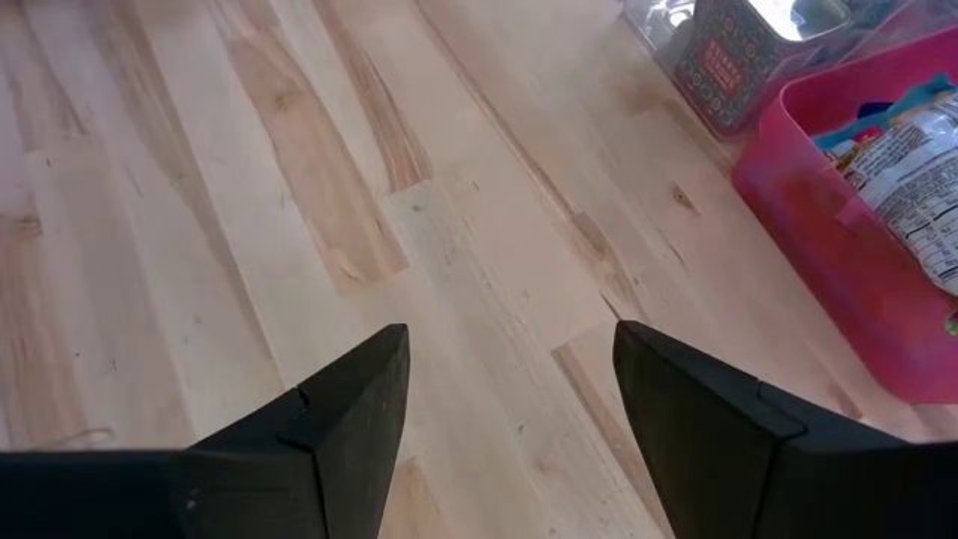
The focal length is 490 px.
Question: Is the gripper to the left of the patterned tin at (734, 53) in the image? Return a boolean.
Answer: True

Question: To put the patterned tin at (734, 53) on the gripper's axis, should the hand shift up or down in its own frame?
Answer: up

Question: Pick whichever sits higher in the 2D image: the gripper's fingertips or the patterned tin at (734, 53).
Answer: The patterned tin at (734, 53)

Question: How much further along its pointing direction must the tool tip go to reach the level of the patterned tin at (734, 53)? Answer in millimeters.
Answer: 222

